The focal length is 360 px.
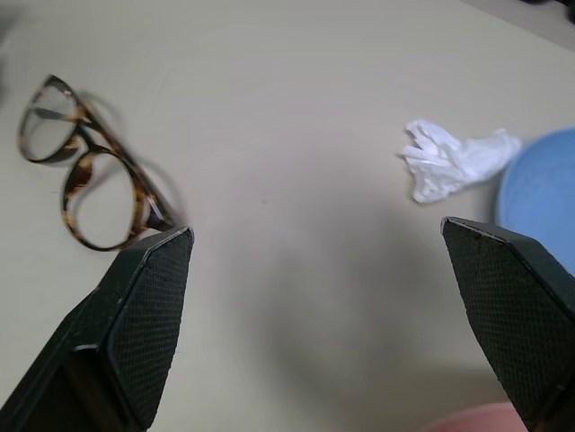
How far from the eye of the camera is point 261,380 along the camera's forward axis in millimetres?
148

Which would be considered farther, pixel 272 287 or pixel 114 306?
pixel 272 287

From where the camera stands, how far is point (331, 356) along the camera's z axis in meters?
0.16

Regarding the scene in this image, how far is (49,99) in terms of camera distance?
22.9 cm

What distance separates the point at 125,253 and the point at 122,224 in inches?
4.85

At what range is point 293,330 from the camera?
16.3cm

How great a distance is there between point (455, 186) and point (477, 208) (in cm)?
1.9

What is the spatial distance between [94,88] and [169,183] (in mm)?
98

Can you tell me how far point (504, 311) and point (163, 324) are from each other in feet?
0.24

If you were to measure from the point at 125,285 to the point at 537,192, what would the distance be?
0.24 m

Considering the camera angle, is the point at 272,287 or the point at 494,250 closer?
the point at 494,250

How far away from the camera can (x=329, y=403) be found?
147 millimetres

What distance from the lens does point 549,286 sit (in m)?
0.06

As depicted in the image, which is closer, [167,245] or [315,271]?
[167,245]

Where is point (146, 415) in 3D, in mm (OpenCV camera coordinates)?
(-26, 38, 67)

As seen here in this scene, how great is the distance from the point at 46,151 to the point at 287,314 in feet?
0.56

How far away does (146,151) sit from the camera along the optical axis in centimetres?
21.4

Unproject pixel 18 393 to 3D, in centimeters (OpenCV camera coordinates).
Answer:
(-3.9, 2.6, 5.1)

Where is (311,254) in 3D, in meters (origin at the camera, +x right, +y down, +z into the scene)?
(0.015, 0.020, 0.185)

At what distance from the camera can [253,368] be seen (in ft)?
0.49

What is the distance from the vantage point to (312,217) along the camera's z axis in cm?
19.9
